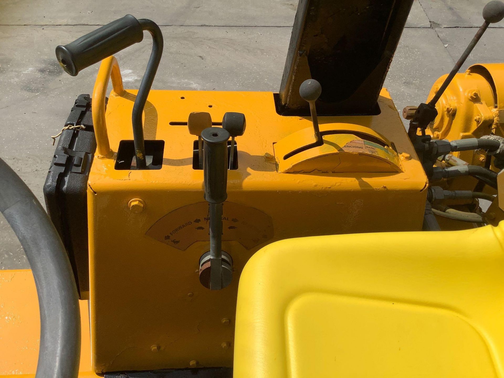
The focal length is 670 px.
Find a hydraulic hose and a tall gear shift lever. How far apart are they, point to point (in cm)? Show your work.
Hydraulic hose: at (455, 194), depth ≈ 116.8 cm
Tall gear shift lever: at (214, 198), depth ≈ 90.6 cm
Offset across the image ≈ 40.5 cm
Depth offset = 116.8 - 90.6 = 26.2 cm
Straight-line distance = √(offset across the image² + depth offset²) = √(40.5² + 26.2²) = 48.2 cm
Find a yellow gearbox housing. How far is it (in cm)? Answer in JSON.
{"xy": [254, 214], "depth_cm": 100.9}
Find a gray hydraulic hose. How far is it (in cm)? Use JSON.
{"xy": [466, 172], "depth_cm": 116.1}
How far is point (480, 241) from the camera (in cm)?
89.1
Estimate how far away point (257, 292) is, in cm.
85.1
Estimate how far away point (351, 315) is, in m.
0.846
